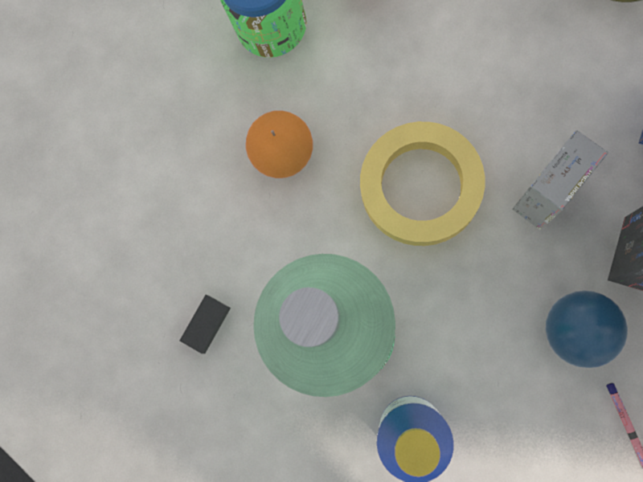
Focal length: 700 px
<question>How far would I have to move to get from the block at 205,324 to the spot at 335,334 in a straight line, in centimetres? Just the number.</question>
<answer>31.8</answer>
<question>Depth of the block at 205,324 from the viewer, in centimetres? Just the number.</question>
<answer>66.1</answer>
<question>Which is the closer of the two, the box at 560,180 or the bottle at 414,440?</question>
<answer>bottle</answer>
